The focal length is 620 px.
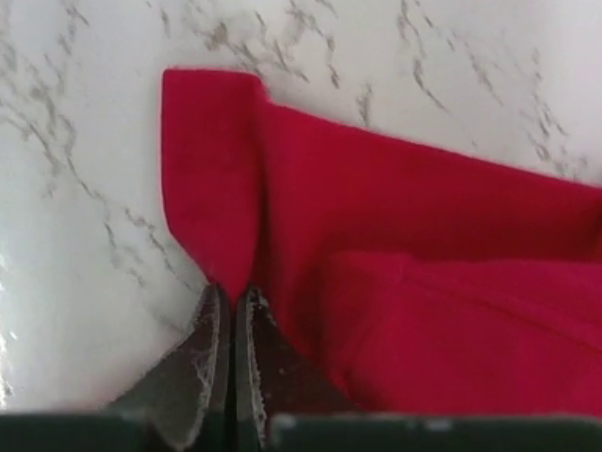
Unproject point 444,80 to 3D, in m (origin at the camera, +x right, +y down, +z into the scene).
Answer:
(0.036, -0.037, 0.158)

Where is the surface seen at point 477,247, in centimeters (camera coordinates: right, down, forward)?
(4.5, 0.5, 16.3)

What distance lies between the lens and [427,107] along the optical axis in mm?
158

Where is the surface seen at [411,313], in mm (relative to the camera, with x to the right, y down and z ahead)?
(28, 22, 161)

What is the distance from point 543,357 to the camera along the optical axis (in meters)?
0.165

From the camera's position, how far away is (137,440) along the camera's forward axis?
0.035m

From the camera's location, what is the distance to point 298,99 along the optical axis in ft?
0.496

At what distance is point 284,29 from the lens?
149mm

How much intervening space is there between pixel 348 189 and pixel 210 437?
96 mm

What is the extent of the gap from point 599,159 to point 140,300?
0.413 ft

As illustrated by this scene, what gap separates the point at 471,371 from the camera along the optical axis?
16.2 cm

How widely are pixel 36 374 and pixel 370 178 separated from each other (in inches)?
3.77

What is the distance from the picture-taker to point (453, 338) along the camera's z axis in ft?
0.532

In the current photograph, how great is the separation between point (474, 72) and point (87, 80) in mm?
96

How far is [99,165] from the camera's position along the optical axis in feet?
0.470

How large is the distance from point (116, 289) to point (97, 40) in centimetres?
6.0

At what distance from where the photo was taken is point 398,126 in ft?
0.516

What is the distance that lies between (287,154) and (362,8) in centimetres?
4.1
